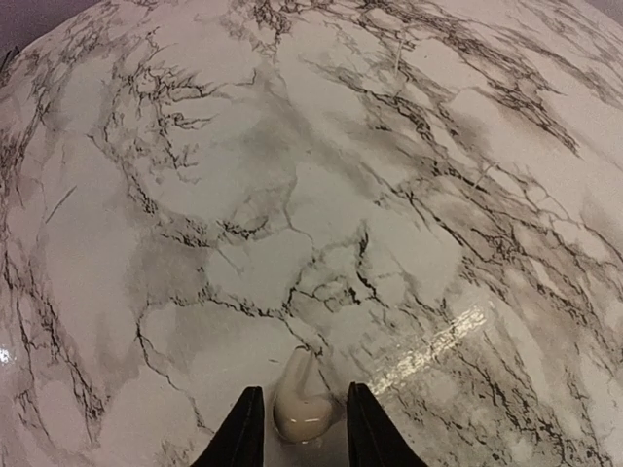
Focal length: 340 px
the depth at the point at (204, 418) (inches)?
4.0in
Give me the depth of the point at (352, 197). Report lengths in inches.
5.5in
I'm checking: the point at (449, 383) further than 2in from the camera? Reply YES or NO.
YES
